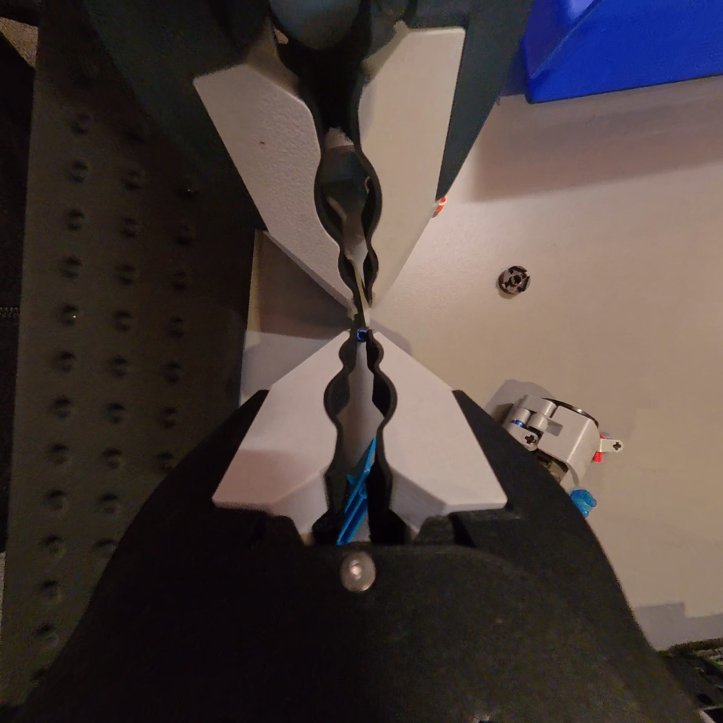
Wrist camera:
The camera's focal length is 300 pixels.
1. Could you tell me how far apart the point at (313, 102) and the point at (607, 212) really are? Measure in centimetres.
18.9 centimeters
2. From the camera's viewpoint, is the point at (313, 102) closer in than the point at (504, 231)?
Yep
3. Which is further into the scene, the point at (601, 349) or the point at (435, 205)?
The point at (601, 349)
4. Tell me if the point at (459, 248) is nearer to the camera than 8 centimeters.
Nope
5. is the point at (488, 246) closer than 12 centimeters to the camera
Nope
